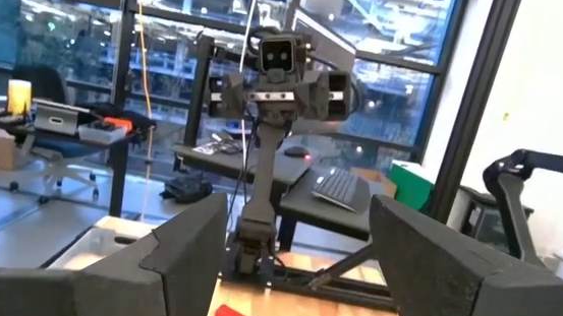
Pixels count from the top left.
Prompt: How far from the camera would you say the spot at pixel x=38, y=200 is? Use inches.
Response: 107.2 in.

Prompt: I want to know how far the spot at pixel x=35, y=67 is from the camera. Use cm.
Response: 270.9 cm.

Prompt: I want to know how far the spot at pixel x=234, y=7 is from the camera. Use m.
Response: 3.349 m.

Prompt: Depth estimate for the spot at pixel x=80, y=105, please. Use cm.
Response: 197.2 cm.

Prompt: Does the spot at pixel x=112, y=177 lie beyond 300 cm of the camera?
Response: No.

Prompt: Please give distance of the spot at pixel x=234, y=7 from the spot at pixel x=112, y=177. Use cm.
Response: 212.1 cm.

